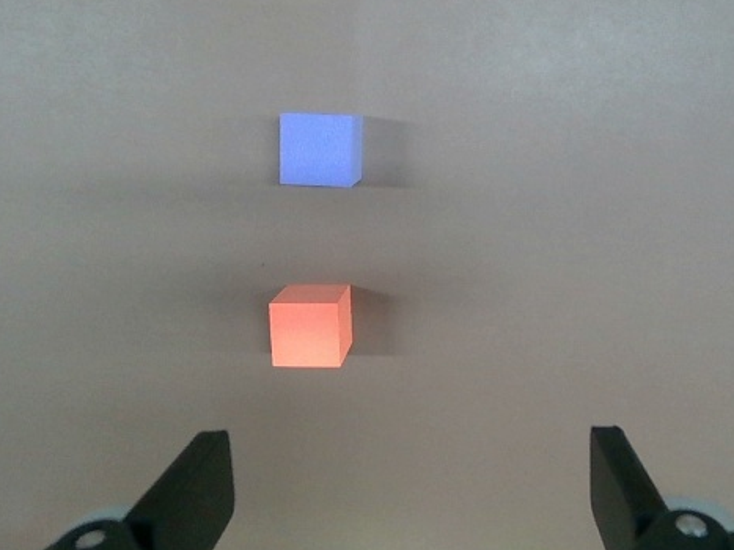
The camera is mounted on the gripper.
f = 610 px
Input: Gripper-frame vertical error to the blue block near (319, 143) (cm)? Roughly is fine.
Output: up: 8 centimetres
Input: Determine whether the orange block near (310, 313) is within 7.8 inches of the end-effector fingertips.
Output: no
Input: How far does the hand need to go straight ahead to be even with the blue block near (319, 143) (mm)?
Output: roughly 355 millimetres
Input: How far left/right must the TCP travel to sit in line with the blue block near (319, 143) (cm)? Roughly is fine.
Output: left: 10 centimetres
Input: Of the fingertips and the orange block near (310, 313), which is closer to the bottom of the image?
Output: the fingertips
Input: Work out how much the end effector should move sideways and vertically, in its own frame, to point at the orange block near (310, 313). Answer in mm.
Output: left: 111 millimetres, down: 68 millimetres
